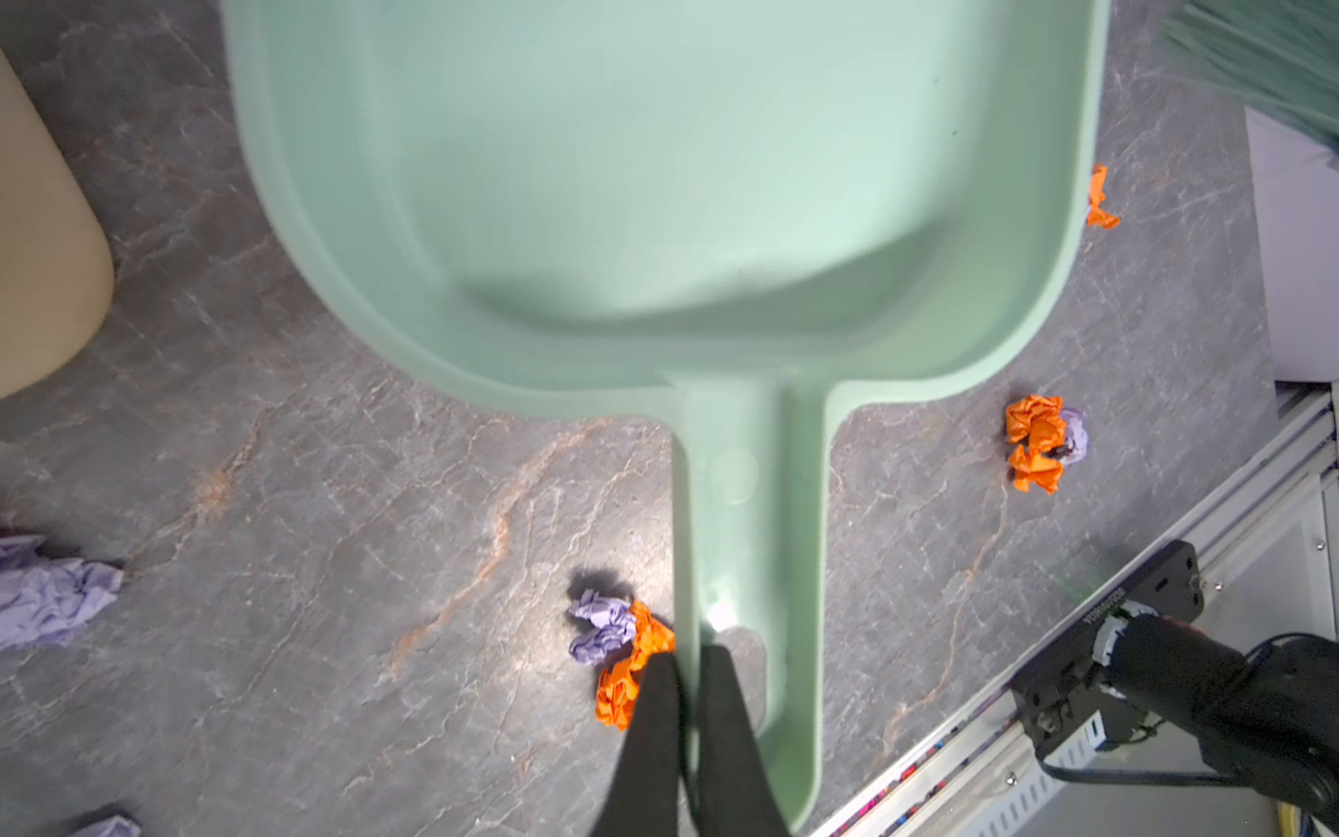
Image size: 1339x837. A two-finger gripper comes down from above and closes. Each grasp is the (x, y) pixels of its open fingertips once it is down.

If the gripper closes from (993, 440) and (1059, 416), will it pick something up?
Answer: Yes

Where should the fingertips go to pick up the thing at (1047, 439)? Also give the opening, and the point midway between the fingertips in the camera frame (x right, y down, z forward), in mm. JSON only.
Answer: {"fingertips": [[1006, 502], [1040, 374]], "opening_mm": 83, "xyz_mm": [231, 16, 316]}

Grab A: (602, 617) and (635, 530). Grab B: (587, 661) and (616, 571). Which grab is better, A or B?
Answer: B

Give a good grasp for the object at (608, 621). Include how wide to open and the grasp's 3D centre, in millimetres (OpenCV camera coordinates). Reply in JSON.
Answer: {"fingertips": [[579, 678], [623, 555]], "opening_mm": 64, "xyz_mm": [-40, 99, 243]}

